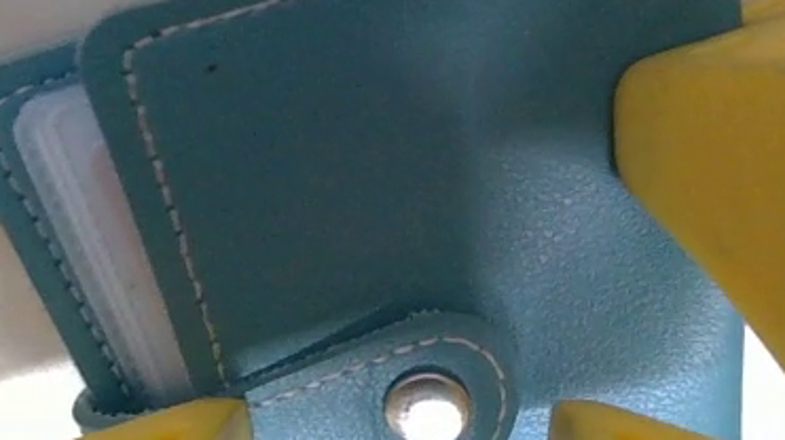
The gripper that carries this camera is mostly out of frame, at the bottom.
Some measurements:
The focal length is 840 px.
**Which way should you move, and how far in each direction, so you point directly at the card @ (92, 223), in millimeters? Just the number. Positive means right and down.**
-31, -27

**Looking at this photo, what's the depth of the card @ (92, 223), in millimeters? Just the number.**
85

